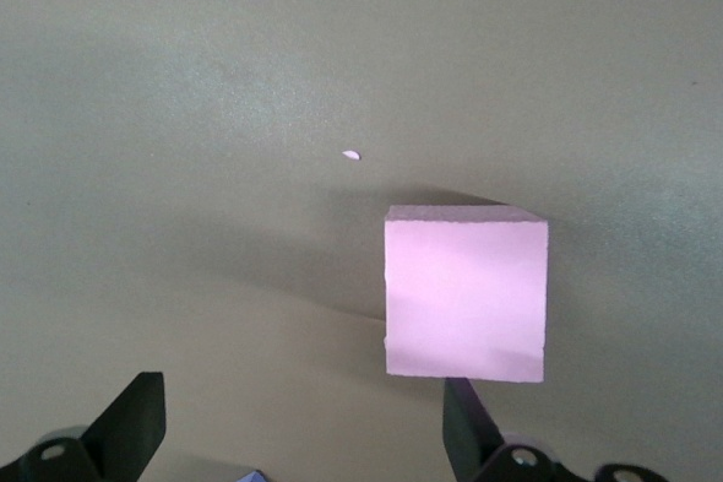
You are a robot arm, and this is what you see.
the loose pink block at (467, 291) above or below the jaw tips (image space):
above
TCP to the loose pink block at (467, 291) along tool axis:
0.7 inches
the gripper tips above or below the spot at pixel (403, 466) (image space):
above
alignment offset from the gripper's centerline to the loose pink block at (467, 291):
2.4 inches to the right, 1.4 inches up
